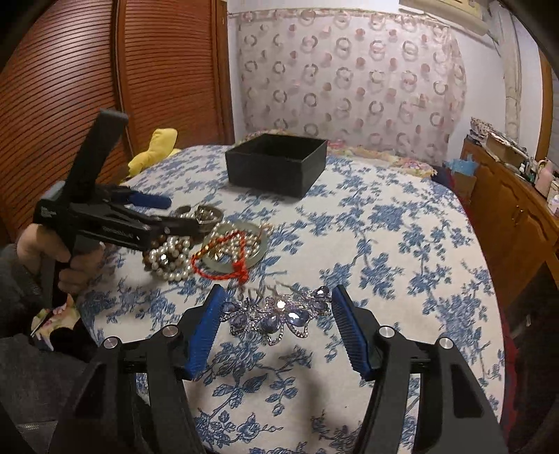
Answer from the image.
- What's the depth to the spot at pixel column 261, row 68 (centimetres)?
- It's roughly 174.2 cm from the lens.
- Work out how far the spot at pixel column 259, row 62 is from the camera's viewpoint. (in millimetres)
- The spot at pixel column 259, row 62 sits about 1696 mm away.
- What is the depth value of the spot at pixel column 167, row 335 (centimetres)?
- Estimated at 6.5 cm.
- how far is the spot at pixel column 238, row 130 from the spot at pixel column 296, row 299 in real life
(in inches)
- 99.9 in
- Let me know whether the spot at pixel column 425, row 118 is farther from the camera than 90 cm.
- yes
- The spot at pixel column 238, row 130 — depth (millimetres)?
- The spot at pixel column 238, row 130 sits about 2270 mm away.
